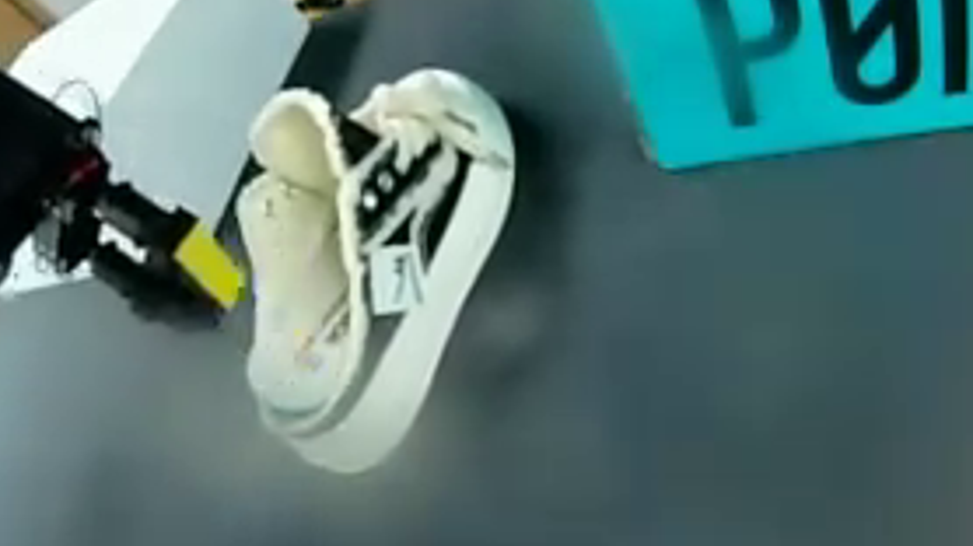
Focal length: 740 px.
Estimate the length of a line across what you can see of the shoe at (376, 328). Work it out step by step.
Physical span ≈ 20.7 cm
Endpoints: (376, 92), (376, 463)
Span in the image = 463 - 92 = 371 px
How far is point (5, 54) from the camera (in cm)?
154.1
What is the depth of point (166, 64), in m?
0.554
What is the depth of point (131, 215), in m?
0.344
